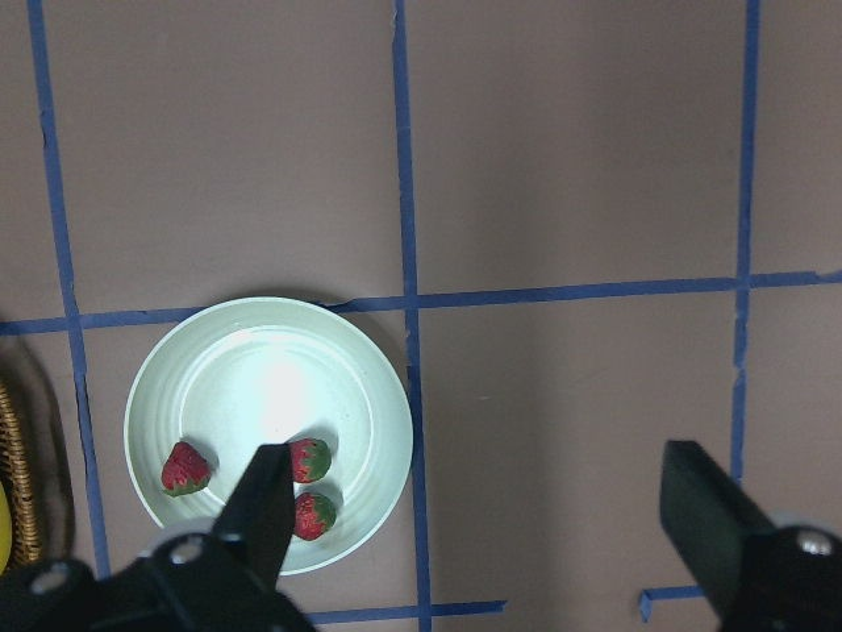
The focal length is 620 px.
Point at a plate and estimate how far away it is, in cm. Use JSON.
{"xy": [253, 371], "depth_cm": 43.6}
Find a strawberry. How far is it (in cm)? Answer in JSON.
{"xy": [186, 474], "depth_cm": 41.9}
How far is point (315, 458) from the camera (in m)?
0.421
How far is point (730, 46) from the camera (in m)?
0.419
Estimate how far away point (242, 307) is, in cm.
41.7
